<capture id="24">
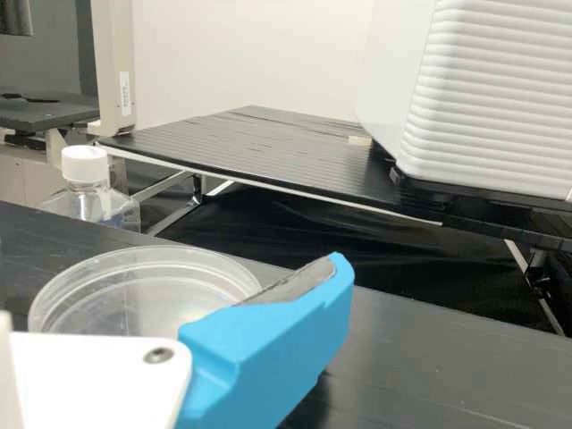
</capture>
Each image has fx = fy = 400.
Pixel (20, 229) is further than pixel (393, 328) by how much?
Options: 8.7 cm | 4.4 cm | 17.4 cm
4.4 cm

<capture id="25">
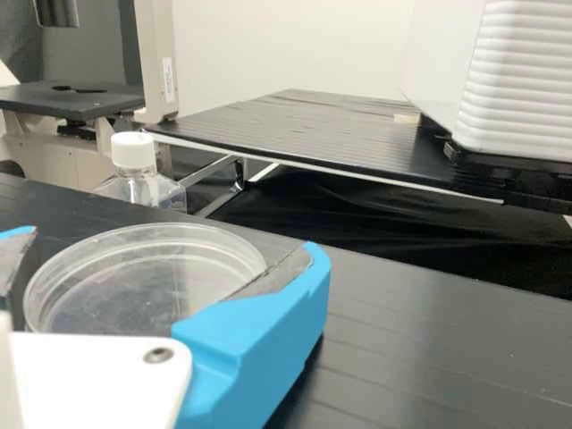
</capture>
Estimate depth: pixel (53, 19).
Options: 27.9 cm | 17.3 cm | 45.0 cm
45.0 cm

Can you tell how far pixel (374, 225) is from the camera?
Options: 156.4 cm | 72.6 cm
72.6 cm

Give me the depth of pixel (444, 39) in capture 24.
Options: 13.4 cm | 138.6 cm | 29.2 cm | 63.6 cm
29.2 cm

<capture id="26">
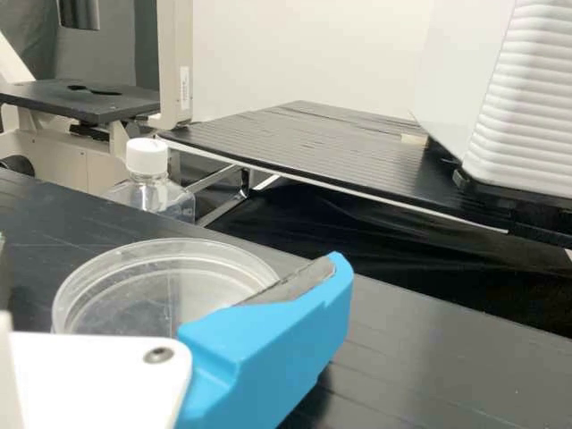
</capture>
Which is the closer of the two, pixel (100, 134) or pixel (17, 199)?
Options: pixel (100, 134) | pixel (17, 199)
pixel (17, 199)

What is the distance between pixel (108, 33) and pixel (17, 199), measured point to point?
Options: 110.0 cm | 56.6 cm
110.0 cm

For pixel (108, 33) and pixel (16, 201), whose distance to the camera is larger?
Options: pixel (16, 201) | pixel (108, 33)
pixel (108, 33)

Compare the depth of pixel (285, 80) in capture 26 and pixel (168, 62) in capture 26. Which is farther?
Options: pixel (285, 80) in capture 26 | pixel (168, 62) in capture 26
pixel (285, 80) in capture 26

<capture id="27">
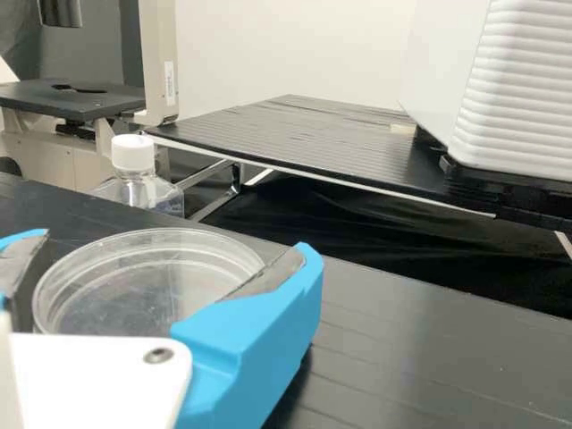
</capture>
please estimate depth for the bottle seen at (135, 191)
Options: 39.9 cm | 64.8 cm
39.9 cm

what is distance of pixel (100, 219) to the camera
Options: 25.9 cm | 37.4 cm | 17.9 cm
25.9 cm

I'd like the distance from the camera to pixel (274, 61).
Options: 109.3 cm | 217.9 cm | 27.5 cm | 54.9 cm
109.3 cm

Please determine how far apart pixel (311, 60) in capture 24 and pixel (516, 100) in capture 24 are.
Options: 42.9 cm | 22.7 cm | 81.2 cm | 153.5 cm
81.2 cm

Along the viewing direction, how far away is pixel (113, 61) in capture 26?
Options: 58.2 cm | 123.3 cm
123.3 cm

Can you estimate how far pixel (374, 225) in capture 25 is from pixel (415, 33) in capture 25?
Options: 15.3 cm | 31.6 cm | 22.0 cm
31.6 cm

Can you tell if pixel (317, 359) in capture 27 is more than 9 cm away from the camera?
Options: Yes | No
Yes

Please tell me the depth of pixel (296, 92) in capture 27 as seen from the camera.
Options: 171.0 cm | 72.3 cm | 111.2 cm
111.2 cm

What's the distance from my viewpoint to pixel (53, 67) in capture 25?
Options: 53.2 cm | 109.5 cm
109.5 cm

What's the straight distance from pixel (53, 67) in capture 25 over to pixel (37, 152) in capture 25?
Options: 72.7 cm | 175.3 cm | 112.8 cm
72.7 cm

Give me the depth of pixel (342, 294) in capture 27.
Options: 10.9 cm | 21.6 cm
21.6 cm

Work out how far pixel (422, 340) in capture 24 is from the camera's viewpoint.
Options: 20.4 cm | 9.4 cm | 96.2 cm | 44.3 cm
20.4 cm

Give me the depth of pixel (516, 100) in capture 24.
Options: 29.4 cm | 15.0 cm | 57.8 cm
29.4 cm

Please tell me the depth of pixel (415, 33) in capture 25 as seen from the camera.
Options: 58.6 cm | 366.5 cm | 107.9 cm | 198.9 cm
58.6 cm

